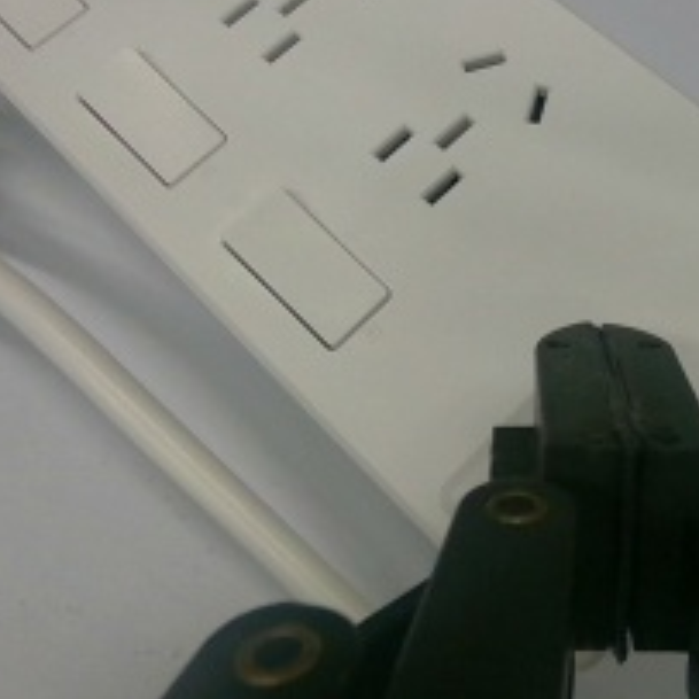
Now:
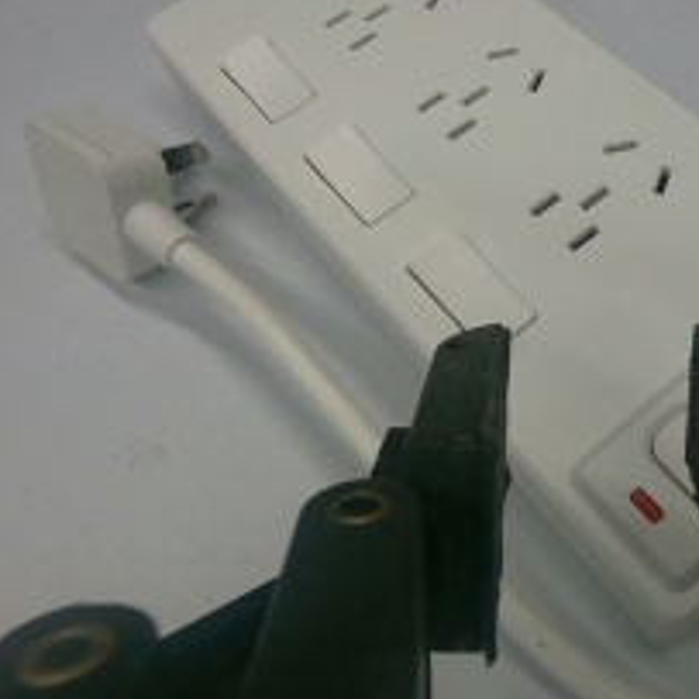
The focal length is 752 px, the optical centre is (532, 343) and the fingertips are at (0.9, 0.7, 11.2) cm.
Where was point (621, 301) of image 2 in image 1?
[492, 267]
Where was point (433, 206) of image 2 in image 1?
[251, 155]
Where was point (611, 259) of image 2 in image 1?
[478, 214]
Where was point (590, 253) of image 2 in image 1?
[452, 206]
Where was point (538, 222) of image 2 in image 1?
[386, 168]
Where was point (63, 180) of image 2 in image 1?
out of view
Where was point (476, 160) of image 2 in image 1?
[303, 89]
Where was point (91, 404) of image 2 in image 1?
out of view
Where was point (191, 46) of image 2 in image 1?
out of view
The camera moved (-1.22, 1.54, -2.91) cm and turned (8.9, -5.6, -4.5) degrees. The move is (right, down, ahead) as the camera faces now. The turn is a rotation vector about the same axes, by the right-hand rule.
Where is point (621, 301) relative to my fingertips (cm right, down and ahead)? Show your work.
Match in image 1: (492, 267)
Lens distortion: small
Corrected for the turn = (492, 267) rotated by (-8.9, 5.6, 4.5) degrees = (567, 384)
Parallax in y = 384 − 301 = 83 px
Pixels from centre = 384 − 343 = 41 px
Depth = (focal length × move down − pixels from centre × move ahead) / parallax = (752 × 1.54 − 41 × (-2.91)) / 83 = (1158.08 − (-119.31)) / 83 = 1277.39 / 83 = 15.4 cm
Right of the camera = (x − centre x) × depth / focal length = (621 − 532) × 15.4 / 752 = 1.8 cm
Down from the camera = (y − centre y) × depth / focal length = (301 − 343) × 15.4 / 752 = -0.9 cm
From the fingertips = (right, down, depth) − fingertips = (1.8, -0.9, 15.4) − (0.9, 0.7, 11.2) = (0.9, -1.6, 4.2) cm
If I closed now, would that point be between the fingertips? no
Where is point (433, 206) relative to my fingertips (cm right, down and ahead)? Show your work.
Match in image 1: (251, 155)
Lens distortion: small
Corrected for the turn = (251, 155) rotated by (-8.9, 5.6, 4.5) degrees = (349, 262)
Parallax in x = 349 − 433 = -84 px
Pixels from centre = 349 − 532 = -183 px
Depth = (focal length × move right − pixels from centre × move ahead) / parallax = (752 × (-1.22) − (-183) × (-2.91)) / (-84) = (-917.44 − 532.53) / (-84) = -1449.97 / (-84) = 17.3 cm
Right of the camera = (x − centre x) × depth / focal length = (433 − 532) × 17.3 / 752 = -2.3 cm
Down from the camera = (y − centre y) × depth / focal length = (206 − 343) × 17.3 / 752 = -3.2 cm
From the fingertips = (right, down, depth) − fingertips = (-2.3, -3.2, 17.3) − (0.9, 0.7, 11.2) = (-3.2, -3.9, 6.1) cm
If I closed now, would that point be between the fingertips? no
